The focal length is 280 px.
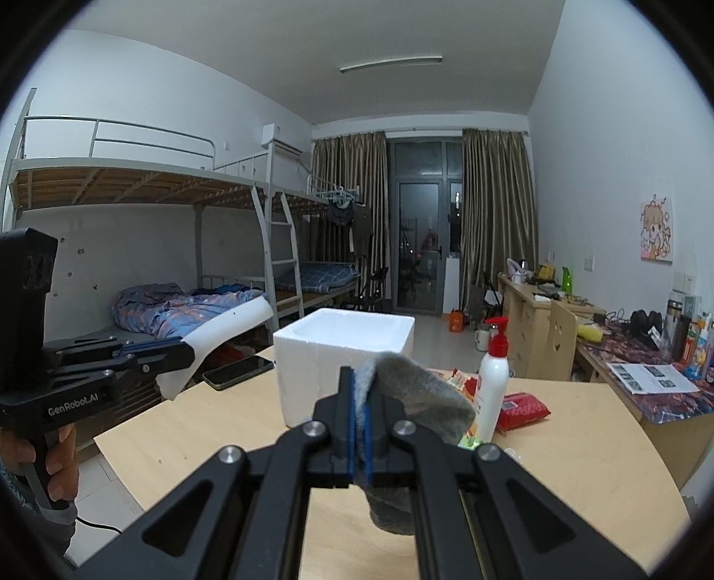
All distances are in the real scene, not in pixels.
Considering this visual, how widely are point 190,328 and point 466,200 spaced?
341.7 cm

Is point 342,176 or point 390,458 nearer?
point 390,458

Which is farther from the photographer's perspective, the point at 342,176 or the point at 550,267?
the point at 342,176

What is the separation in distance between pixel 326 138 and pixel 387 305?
2.817 meters

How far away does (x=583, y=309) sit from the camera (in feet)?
4.164

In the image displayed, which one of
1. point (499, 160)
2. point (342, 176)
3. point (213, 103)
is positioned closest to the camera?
point (213, 103)

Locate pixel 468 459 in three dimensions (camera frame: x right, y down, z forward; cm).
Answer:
(3.1, 4.4, 6.4)

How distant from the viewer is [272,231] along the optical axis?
337.8 centimetres

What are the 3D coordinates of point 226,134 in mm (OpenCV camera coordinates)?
(-1467, -1881, 2366)

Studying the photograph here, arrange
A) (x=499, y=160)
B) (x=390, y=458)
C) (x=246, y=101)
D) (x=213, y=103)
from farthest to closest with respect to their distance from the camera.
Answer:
1. (x=499, y=160)
2. (x=246, y=101)
3. (x=213, y=103)
4. (x=390, y=458)

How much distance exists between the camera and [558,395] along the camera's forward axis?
1.462 feet

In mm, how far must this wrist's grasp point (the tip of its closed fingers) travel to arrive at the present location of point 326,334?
370

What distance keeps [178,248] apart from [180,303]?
3.630 feet

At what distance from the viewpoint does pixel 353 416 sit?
0.277 feet

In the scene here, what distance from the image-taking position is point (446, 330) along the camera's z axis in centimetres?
323.6

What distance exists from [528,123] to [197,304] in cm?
436.7

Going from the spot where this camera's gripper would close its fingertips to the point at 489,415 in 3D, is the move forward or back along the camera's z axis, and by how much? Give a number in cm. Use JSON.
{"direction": "forward", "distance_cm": 18.6}

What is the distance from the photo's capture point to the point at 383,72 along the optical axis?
7.559 ft

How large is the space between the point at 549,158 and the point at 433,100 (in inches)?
68.13

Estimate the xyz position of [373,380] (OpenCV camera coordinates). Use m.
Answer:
(0.006, 0.030, 0.106)

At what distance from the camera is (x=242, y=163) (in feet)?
8.823

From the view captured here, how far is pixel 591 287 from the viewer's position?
1449 mm

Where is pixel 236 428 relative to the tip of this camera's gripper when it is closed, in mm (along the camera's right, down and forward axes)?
(-196, 164, 247)

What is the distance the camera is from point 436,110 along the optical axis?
3.123m

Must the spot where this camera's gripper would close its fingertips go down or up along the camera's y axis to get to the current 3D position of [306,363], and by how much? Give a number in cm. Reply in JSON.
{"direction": "down", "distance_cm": 4.3}

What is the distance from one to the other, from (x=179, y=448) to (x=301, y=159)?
4.205 m

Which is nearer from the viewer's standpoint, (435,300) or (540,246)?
(540,246)
